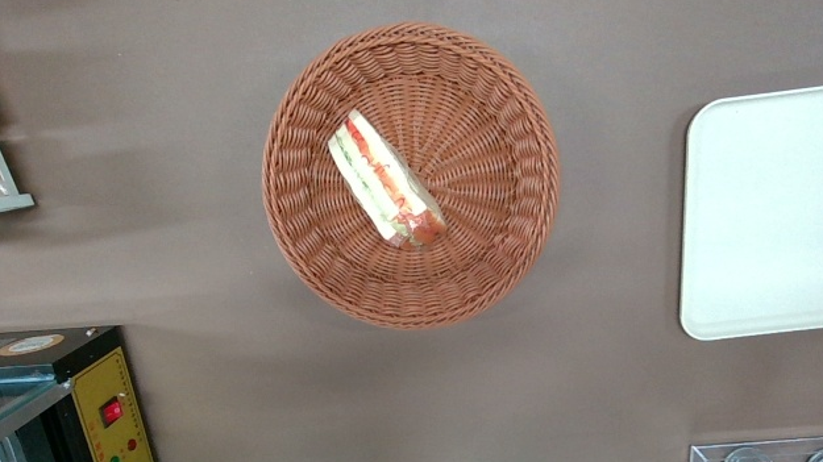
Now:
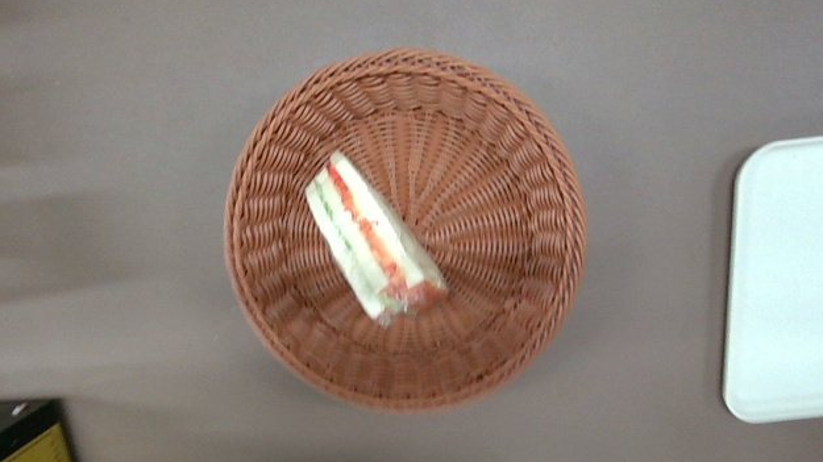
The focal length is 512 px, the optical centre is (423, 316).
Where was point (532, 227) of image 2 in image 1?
[516, 173]
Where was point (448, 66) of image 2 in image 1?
[445, 37]
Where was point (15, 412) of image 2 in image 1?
[88, 334]
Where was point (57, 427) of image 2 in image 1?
[119, 349]
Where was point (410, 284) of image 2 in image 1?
[416, 213]
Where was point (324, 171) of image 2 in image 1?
[343, 127]
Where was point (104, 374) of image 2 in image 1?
[158, 304]
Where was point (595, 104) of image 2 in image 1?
[569, 68]
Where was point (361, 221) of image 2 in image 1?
[375, 165]
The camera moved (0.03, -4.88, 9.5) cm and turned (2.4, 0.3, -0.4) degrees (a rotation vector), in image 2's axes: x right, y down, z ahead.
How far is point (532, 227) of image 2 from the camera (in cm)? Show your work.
Same point in image 1: (516, 173)
Lens distortion: small
With the camera's turn undone = (516, 173) rotated by (-2.4, -0.3, 0.4) degrees = (513, 197)
Shift in y = 197 - 227 = -30 px
Pixels from centre = 197 - 316 = -119 px
Depth = (focal length · move down - pixels from centre · move ahead) / shift = (512 · (-4.88) - (-119) · 9.5) / (-30) = (-2498.56 - (-1130.5)) / (-30) = -1368.06 / (-30) = 45.6 cm
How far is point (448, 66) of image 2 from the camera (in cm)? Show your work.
Same point in image 1: (445, 37)
Lens distortion: small
With the camera's turn undone = (445, 37) rotated by (-2.4, -0.3, 0.4) degrees = (444, 64)
Shift in x = 444 - 448 = -4 px, too small to triangulate
Depth by eye ≈ 37.3 cm
